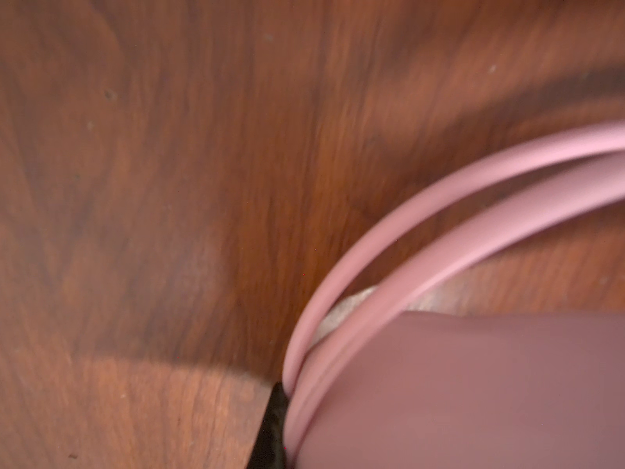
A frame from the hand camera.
Depth of the point at (211, 120) from the viewer? A rough figure will do.
=> Around 6 centimeters
Which is farther out, the point at (319, 259) or the point at (129, 79)?
=> The point at (319, 259)
Please report the distance between the lens and the point at (69, 211). A rough figure will do.
=> Around 7 centimeters
What depth does the camera see the point at (233, 316) at? A rough figure will do.
=> Around 9 centimeters
Could you estimate how far the point at (292, 171) is from the camera? A rough figure will do.
=> Around 7 centimeters
